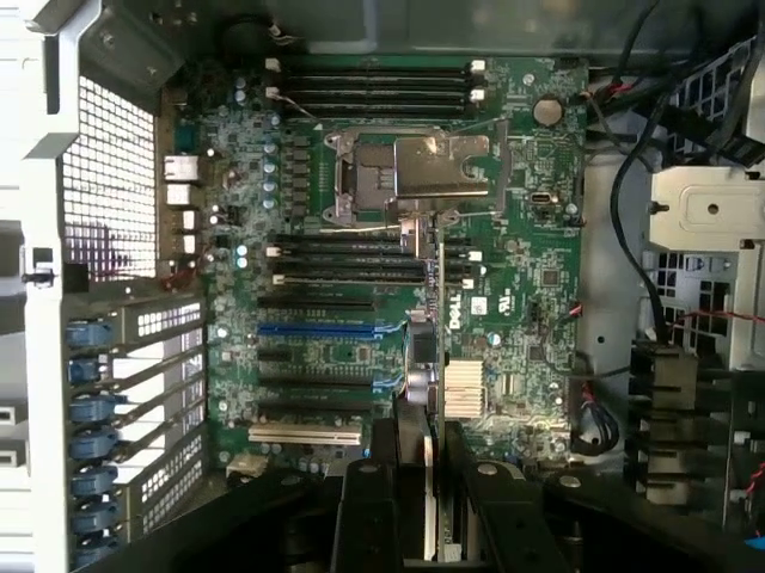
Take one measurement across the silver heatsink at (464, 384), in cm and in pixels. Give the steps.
Physical size ≈ 4.4 cm
Endpoints: (464, 361), (464, 418)
Size in pixels = 418 - 361 = 57 px
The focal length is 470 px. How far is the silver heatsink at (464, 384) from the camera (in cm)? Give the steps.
Depth = focal length × physical size / size in pixels = 470 × 4.4 / 57 = 36.3 cm
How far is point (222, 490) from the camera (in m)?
0.359
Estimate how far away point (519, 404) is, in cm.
35.8
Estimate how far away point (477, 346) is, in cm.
35.6
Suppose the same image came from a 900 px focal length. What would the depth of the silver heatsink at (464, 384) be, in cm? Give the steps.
Depth = focal length × physical size / size in pixels = 900 × 4.4 / 57 = 69.5 cm
